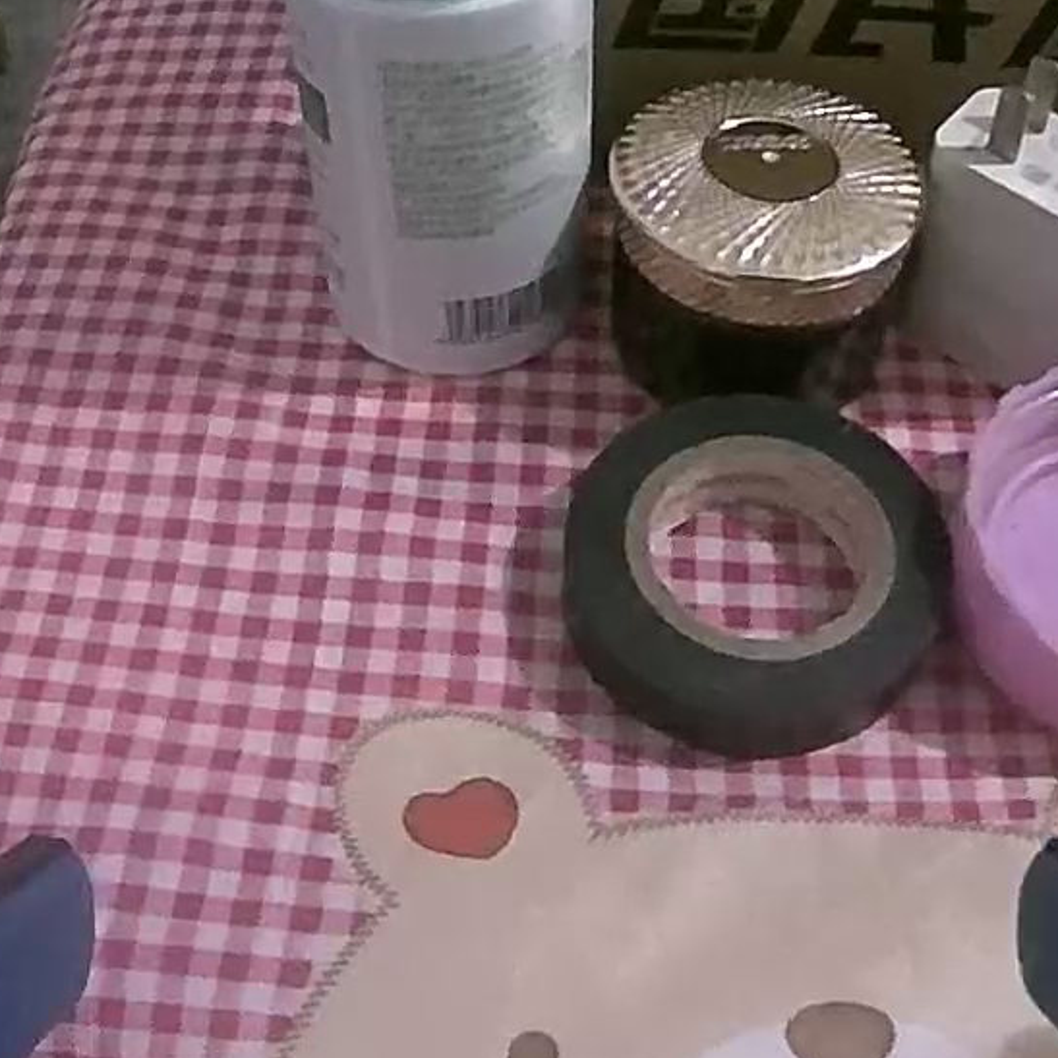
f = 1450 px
Input: Is the gold-lidded jar too wide to fit in the gripper, which opens to 30 millimetres?
Options: No | Yes
Output: Yes
Input: Which horizontal direction should the gold-lidded jar be moved so that it is in the centre of the image, not off to one side?
Options: right | left
Output: left
